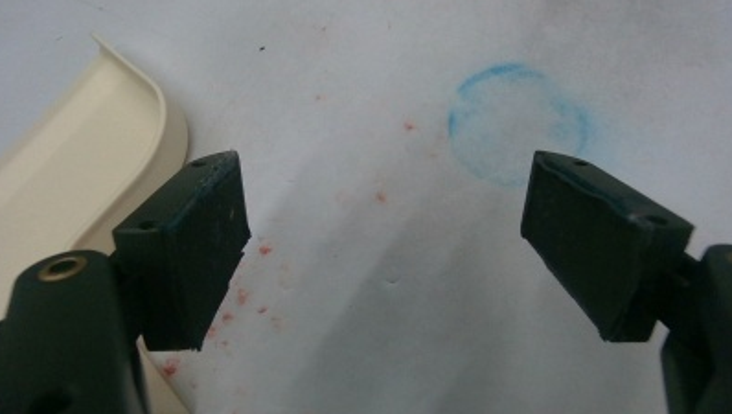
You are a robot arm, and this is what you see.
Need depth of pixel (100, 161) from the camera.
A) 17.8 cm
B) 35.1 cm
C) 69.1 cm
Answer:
A
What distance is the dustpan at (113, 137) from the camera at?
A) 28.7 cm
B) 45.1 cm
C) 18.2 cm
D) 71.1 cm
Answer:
C
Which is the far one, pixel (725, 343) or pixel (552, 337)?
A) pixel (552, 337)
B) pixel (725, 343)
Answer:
A
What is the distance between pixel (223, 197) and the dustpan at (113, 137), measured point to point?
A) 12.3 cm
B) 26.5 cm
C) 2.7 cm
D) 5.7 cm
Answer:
A
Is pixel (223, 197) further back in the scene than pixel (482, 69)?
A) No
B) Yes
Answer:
A
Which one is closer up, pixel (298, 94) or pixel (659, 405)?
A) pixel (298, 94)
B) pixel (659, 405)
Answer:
B
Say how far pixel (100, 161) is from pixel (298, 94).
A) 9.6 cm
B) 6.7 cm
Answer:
A
